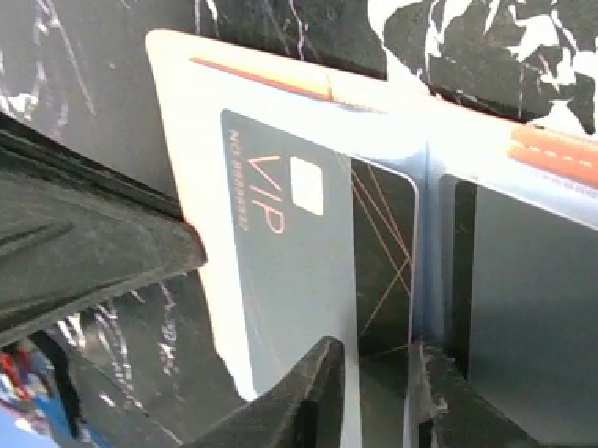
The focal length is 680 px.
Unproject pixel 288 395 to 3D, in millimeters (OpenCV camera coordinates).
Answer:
(-1, 27, 107)

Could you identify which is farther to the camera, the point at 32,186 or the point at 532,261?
the point at 32,186

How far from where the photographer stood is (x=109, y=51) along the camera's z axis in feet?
0.69

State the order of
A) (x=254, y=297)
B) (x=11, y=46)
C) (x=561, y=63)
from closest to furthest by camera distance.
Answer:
(x=561, y=63) → (x=254, y=297) → (x=11, y=46)

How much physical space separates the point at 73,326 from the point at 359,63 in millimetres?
249

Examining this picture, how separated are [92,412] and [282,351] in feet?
0.81

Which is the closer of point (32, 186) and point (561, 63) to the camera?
point (561, 63)

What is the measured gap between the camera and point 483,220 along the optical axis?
0.12 metres

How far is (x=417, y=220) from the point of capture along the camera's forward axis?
0.13 meters

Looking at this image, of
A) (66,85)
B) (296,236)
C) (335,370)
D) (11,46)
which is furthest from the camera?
(11,46)

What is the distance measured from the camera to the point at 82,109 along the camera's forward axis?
0.790 ft

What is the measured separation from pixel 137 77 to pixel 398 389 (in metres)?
0.12

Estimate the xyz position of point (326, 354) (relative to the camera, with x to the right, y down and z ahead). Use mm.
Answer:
(6, 25, 131)

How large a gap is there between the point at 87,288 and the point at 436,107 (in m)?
0.12

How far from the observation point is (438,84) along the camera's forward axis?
0.12 metres

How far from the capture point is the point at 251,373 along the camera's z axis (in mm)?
197

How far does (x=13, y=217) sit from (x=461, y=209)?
0.386ft

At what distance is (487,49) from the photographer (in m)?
0.11

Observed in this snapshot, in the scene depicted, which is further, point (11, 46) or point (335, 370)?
point (11, 46)

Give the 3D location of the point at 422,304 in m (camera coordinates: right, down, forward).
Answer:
(0.025, 0.016, 0.136)

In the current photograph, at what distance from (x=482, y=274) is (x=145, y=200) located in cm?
10.9

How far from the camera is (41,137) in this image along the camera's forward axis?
196mm

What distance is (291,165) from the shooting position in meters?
0.15
